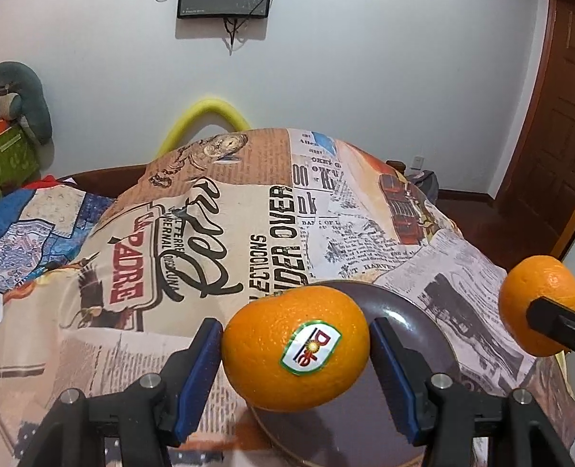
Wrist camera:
**Question:** Checking: how far is the Dole sticker from my camera right now (m)? Reply in plain English. Not visible? Then just say "can't see it".
**Answer:** The camera is separated from the Dole sticker by 0.088 meters.

**Question:** Roughly how far is the spot at pixel (434,452) from the newspaper-print cover @ (220,247) in the actual scene (m)? Reply in plain English. Not visible? Then just say "can't see it".
**Answer:** In the real scene, the spot at pixel (434,452) and the newspaper-print cover @ (220,247) are separated by 0.373 meters, point to point.

